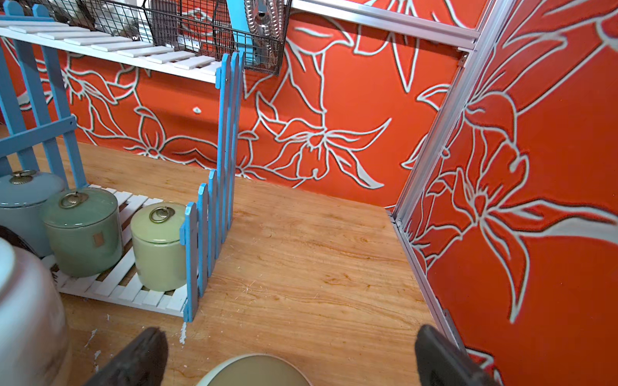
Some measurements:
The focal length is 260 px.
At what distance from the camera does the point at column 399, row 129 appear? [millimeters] It's roughly 648 mm from the lens.
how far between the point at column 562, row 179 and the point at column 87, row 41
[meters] They're about 0.622 m apart.
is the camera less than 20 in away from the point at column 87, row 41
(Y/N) Y
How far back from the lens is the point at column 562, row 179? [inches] 14.3 in.
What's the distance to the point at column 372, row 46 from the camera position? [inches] Depth: 22.3 in.
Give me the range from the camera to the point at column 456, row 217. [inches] Estimated at 21.5 in.
